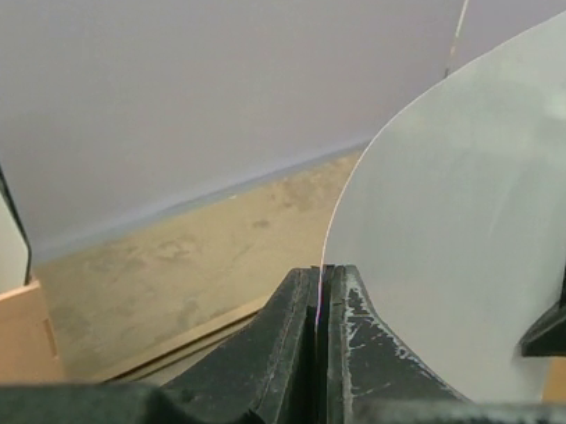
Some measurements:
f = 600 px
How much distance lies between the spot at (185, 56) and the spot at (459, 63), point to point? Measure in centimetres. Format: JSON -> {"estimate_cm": 52}
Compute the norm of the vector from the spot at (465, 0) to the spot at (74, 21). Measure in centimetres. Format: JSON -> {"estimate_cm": 63}
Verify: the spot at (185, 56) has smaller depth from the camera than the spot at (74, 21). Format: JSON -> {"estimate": false}
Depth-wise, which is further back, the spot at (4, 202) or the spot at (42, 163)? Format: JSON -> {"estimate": "spot at (42, 163)"}
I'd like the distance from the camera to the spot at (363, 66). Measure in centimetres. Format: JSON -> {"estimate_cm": 92}
